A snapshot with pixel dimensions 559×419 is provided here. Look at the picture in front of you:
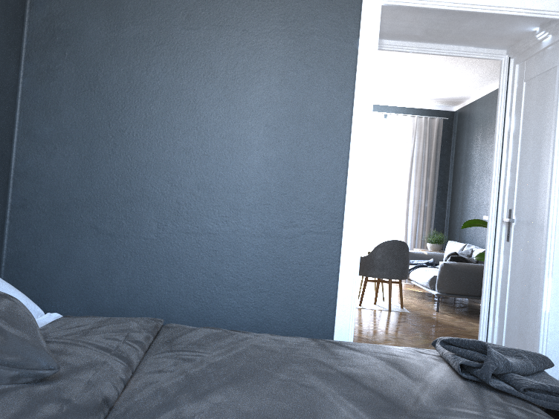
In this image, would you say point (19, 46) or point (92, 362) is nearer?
point (92, 362)

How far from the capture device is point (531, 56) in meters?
4.09

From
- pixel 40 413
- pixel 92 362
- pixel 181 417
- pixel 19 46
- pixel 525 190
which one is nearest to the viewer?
pixel 40 413

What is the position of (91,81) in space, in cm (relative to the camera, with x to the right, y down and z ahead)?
(-99, -68, 344)

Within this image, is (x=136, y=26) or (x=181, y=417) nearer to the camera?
(x=181, y=417)

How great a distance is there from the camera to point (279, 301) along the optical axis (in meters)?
3.45

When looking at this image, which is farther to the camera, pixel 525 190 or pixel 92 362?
pixel 525 190

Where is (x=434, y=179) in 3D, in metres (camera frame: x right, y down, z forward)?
(2.57, -0.50, 10.94)

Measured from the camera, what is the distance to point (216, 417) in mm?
1352

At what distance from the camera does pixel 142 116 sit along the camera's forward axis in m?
3.45

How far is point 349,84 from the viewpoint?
346 centimetres

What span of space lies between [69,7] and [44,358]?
8.27 feet

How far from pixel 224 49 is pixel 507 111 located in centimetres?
203

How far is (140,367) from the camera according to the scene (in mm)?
1847

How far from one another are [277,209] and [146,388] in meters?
1.96

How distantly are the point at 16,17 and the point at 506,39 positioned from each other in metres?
2.89

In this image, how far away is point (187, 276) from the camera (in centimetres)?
345

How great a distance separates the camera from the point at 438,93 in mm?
9968

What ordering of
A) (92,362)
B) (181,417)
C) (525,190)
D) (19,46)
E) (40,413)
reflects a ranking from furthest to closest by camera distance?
(525,190)
(19,46)
(92,362)
(181,417)
(40,413)

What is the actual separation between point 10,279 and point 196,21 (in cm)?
167

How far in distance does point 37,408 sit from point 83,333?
69cm

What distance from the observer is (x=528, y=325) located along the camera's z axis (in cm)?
383

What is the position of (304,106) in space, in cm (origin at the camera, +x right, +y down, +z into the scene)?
(13, -54, 345)
